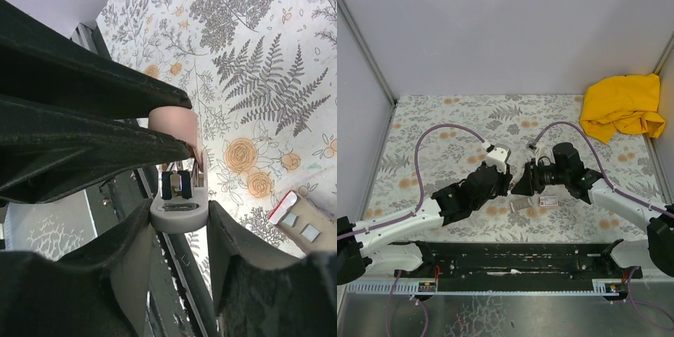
* **nearest pick (the point at (174,51), the stapler at (178,216)):** stapler at (178,216)
* **the point at (193,156) distance from lens (cm):** 13
* **closer to camera (the point at (335,66) vs the point at (113,255)):** point at (113,255)
* **viewer distance to the point at (176,228) (cm):** 11
* **depth to the point at (162,134) (cm):** 10
* **camera-to-point at (39,53) distance (cm):** 9
